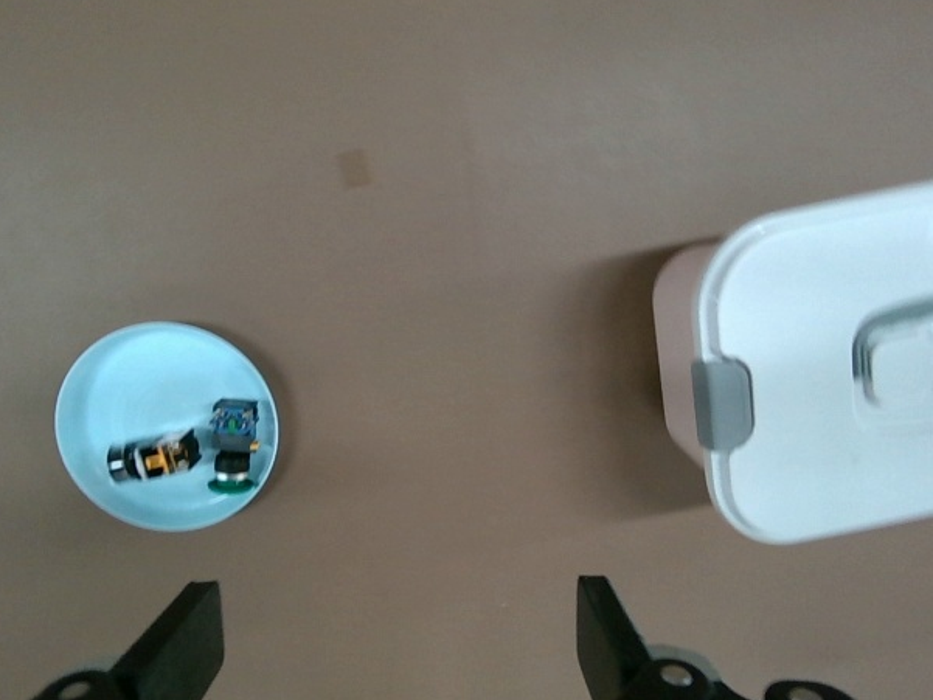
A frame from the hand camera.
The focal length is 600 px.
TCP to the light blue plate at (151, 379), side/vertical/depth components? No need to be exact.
Left by 24 cm, up by 2 cm, forward by 36 cm

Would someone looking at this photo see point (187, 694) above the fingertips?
No

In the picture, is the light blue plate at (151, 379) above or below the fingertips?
Above

